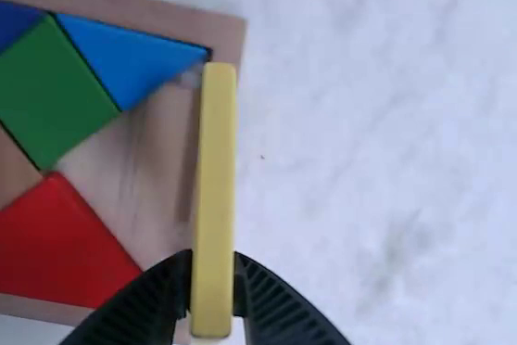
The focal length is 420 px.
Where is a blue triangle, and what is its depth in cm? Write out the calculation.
Location: (133, 58)
Opposite edges: (116, 104), (133, 30)
Span in pixels = sqrt((133 - 116)**2 + (104 - 30)**2) = 76 px
Physical span ~ 2.5 cm
Distance from the camera = focal length * physical span / span in pixels = 420 * 2.5 / 76 = 13.8 cm
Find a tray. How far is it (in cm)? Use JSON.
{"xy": [225, 40], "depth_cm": 14.5}
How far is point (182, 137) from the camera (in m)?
0.16
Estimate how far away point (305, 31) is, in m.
0.15
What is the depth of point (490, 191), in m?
0.16
